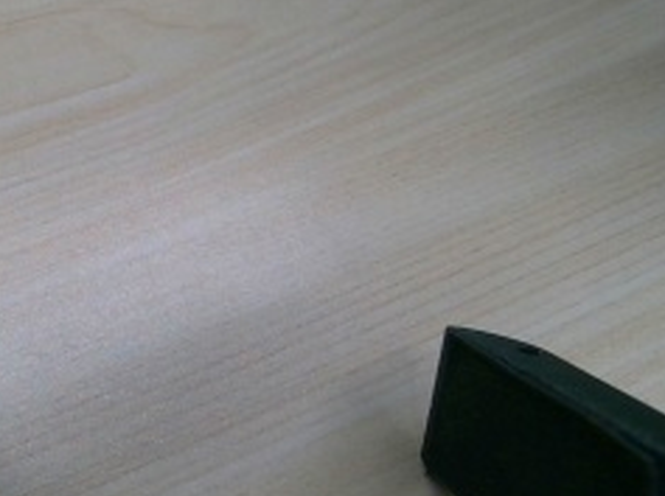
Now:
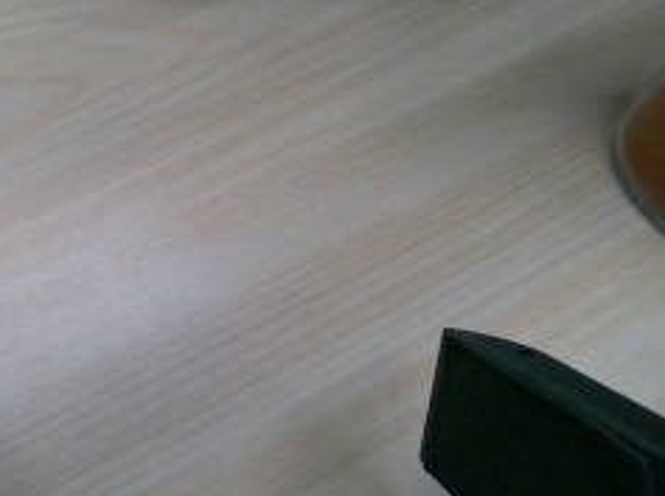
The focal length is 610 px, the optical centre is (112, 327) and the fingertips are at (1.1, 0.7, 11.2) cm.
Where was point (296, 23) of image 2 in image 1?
out of view
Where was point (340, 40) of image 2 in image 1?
out of view
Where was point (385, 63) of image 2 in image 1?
[571, 18]
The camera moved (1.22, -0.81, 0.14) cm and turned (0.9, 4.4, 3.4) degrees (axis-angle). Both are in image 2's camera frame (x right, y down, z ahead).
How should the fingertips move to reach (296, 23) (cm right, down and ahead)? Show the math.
Same point in image 1: out of view, so can't triangulate
Depth ≈ 13.7 cm
Right of the camera = (x - centre x) * depth / focal length = (296 - 112) * 13.7 / 610 = 4.1 cm
Down from the camera = (y - centre y) * depth / focal length = (23 - 327) * 13.7 / 610 = -6.8 cm
From the fingertips = (right, down, depth) - fingertips = (4.1, -6.8, 13.7) - (1.1, 0.7, 11.2) = (3.0, -7.5, 2.5) cm
Between the fingers? no
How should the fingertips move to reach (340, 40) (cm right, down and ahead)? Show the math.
Same point in image 1: out of view, so can't triangulate
Depth ≈ 13.5 cm
Right of the camera = (x - centre x) * depth / focal length = (340 - 112) * 13.5 / 610 = 5.0 cm
Down from the camera = (y - centre y) * depth / focal length = (40 - 327) * 13.5 / 610 = -6.4 cm
From the fingertips = (right, down, depth) - fingertips = (5.0, -6.4, 13.5) - (1.1, 0.7, 11.2) = (3.9, -7.1, 2.3) cm
Between the fingers? no
